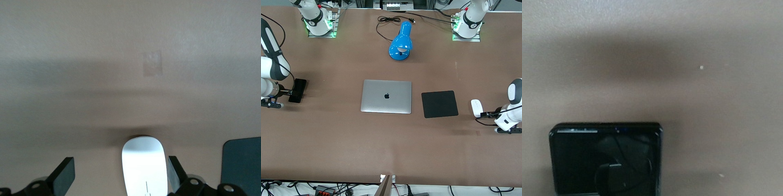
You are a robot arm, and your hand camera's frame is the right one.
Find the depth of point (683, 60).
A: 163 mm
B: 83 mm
A
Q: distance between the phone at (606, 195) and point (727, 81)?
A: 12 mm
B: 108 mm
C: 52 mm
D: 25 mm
B
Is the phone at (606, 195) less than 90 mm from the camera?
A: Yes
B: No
B
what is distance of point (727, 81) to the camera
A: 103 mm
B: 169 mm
B
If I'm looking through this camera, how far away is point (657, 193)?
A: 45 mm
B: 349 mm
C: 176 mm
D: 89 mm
C
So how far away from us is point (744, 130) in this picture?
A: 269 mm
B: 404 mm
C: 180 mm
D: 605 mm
C
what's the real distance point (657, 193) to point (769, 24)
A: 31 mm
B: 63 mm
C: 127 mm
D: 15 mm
C
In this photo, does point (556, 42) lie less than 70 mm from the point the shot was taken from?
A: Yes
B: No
B
